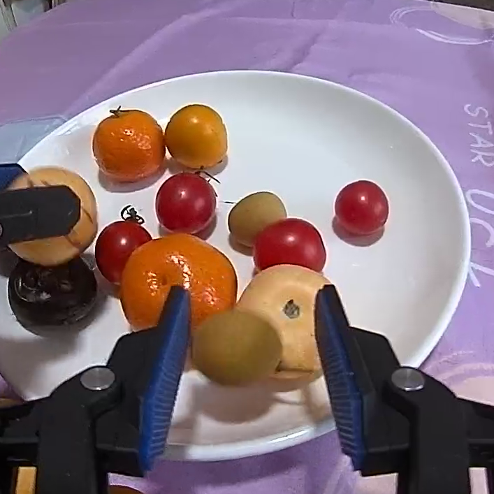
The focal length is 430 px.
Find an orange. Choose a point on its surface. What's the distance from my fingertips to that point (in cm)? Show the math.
Where the fingertips would meet: pixel (254, 311), depth ≈ 12.9 cm
Orange: pixel (127, 144), depth ≈ 24.2 cm
Forward = object depth - fingertip depth = 24.2 - 12.9 = 11.3 cm
Right of the fingertips ≈ -7.3 cm
Down from the fingertips ≈ -6.5 cm
Total distance = sqrt(forward^2 + right^2 + down^2) = sqrt(11.3^2 + (-7.3)^2 + (-6.5)^2) = 14.9 cm
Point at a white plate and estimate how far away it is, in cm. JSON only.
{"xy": [302, 137], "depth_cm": 27.7}
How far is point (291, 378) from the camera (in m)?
0.151
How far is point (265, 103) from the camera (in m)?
0.293
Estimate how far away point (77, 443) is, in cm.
5.8
